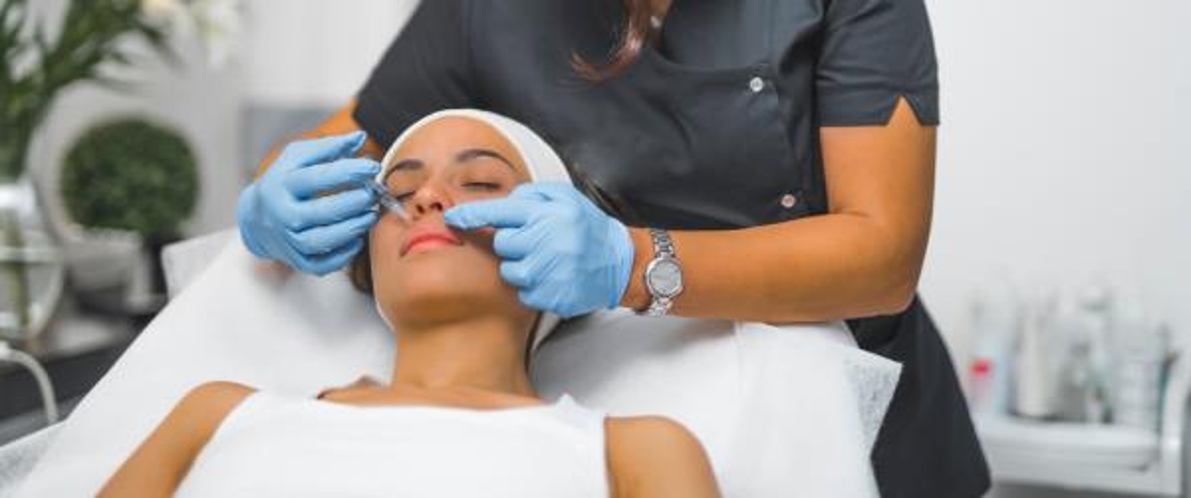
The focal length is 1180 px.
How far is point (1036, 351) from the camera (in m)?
2.17
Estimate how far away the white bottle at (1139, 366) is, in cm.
211.1
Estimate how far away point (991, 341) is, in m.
2.21
